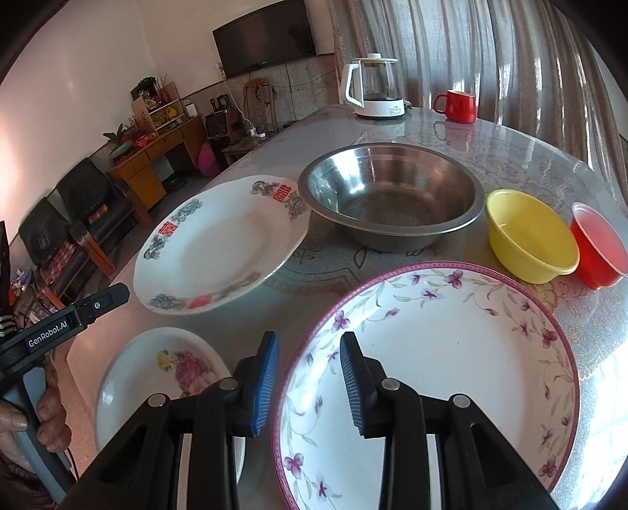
Operator: How far would I have to move to get from point 434,226 to point 279,336 in a straight line, in mm?
Robot: about 135 millimetres
Operator: Kindly provide the distance between point 156,218 and point 325,131. Report lengths in mm.
Robot: about 2250 millimetres
Operator: Work out how far point 279,336 is from the camera's viewpoint. Report lengths in mm.
Robot: about 174 millimetres
Operator: Compute the depth difference, point 156,218 minus point 328,227. Report lengths in mm.
Robot: about 1810 millimetres
